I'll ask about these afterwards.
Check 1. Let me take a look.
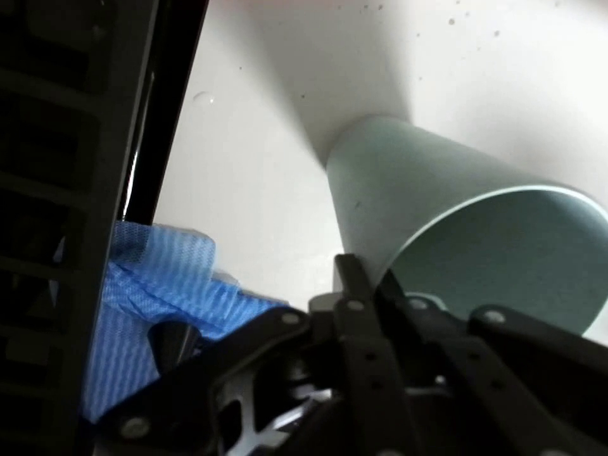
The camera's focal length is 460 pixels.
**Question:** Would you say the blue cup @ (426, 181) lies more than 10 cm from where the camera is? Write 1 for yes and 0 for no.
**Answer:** 1

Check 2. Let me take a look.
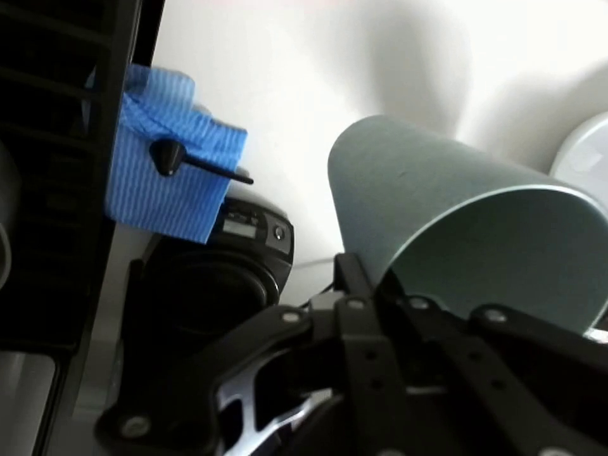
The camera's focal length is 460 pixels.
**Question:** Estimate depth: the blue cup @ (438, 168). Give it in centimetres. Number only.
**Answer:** 16.5

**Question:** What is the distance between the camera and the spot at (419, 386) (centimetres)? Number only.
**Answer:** 10.3

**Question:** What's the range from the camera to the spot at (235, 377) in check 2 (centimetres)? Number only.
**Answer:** 9.7

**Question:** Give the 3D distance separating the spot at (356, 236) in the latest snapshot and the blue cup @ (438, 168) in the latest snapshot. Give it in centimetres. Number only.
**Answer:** 3.8

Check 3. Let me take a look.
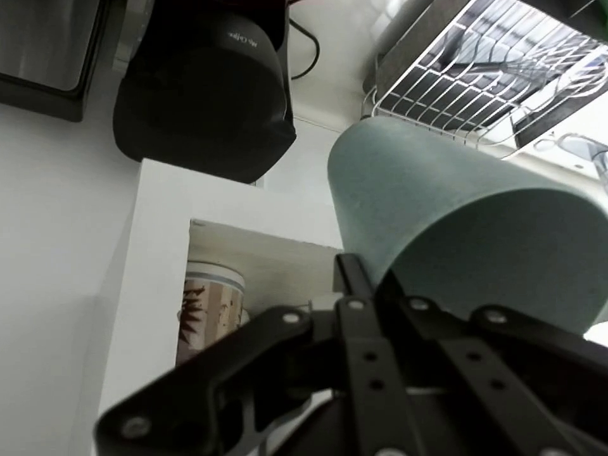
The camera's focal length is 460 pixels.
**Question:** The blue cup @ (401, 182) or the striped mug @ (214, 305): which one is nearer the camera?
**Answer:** blue cup

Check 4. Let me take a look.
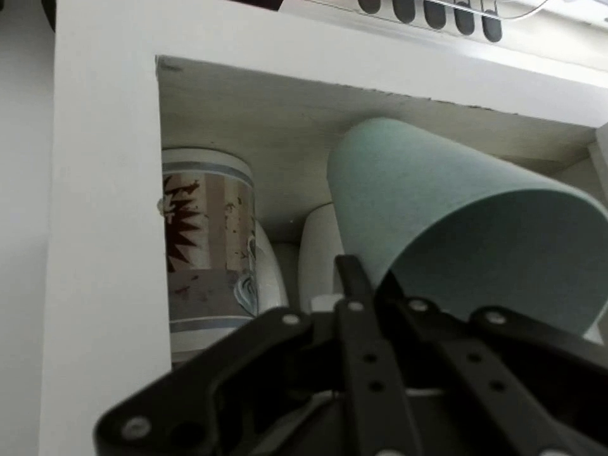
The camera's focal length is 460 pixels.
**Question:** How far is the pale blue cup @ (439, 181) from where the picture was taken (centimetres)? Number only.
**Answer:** 15.6

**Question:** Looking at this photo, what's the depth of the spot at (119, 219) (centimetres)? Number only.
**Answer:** 16.1

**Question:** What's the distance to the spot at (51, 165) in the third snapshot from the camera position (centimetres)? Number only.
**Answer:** 59.8

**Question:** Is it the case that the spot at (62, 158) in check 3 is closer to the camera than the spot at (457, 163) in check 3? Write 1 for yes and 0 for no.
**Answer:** 0

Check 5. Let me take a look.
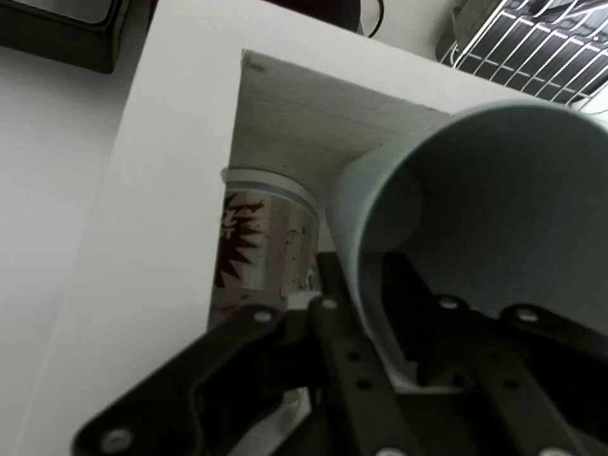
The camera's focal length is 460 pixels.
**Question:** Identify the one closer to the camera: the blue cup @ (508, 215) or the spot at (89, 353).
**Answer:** spot at (89, 353)

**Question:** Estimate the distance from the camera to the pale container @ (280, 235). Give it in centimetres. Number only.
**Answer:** 25.1

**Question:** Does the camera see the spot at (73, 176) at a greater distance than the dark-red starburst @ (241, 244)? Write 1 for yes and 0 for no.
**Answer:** 1

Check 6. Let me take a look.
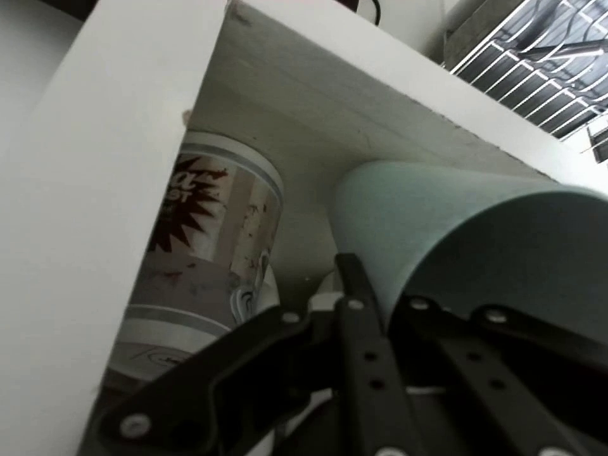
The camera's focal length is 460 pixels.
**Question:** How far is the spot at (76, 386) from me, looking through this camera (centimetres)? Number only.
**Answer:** 9.7

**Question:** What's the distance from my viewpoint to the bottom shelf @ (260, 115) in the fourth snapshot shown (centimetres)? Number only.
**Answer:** 24.8

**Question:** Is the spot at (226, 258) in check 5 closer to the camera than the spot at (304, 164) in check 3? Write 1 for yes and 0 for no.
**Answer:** 1

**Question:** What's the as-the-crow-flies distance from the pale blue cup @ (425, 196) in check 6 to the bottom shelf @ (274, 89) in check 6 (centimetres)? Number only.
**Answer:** 9.8

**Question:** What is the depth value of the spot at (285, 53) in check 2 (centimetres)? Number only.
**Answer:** 41.3

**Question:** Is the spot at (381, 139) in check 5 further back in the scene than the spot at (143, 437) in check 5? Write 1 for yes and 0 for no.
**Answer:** 1

